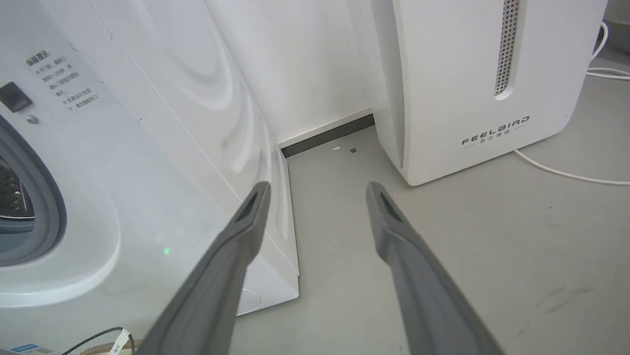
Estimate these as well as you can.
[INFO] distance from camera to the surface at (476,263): 41.7cm.
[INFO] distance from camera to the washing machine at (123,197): 25.6cm.
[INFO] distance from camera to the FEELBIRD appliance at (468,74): 38.8cm.
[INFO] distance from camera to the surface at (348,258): 51.3cm.
